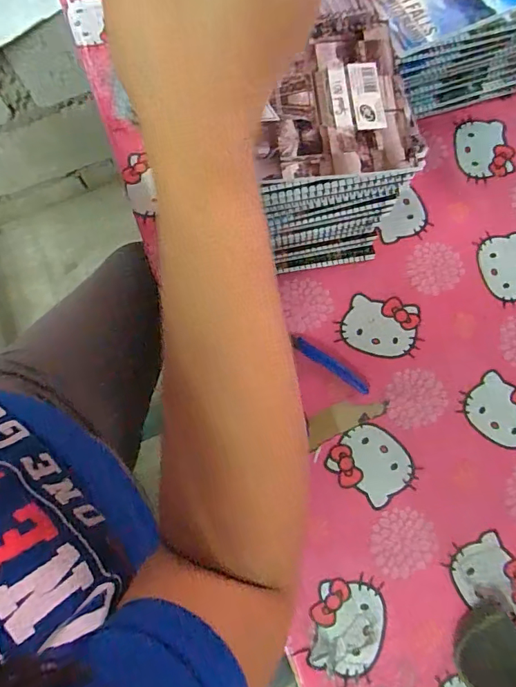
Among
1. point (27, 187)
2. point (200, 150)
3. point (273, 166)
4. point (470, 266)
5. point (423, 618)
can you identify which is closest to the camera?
point (200, 150)

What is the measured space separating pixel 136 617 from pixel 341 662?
0.32 metres

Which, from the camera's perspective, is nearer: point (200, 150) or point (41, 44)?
point (200, 150)

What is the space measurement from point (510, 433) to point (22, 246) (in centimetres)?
130.3

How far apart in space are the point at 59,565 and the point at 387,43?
440mm

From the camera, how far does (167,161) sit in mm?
190

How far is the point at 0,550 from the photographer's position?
0.21m

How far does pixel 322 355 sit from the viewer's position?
19.49 inches

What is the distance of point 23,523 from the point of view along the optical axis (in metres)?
0.23

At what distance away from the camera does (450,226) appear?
20.71 inches

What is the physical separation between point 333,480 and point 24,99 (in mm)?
1012

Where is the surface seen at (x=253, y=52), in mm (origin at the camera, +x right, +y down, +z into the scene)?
(-2, -110, 169)

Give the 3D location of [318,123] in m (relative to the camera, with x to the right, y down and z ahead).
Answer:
(0.049, -0.176, 0.361)

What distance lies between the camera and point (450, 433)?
476 mm

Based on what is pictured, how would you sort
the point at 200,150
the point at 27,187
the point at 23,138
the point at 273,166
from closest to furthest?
the point at 200,150
the point at 273,166
the point at 23,138
the point at 27,187

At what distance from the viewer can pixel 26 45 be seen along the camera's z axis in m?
0.87

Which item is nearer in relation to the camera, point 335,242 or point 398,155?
point 398,155

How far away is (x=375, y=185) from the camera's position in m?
0.38

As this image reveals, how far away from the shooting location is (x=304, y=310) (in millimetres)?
503

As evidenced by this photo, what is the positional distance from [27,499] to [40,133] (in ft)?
3.49

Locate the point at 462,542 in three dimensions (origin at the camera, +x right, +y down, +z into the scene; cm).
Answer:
(20.4, 19.8, 45.3)

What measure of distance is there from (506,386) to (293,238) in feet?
0.92
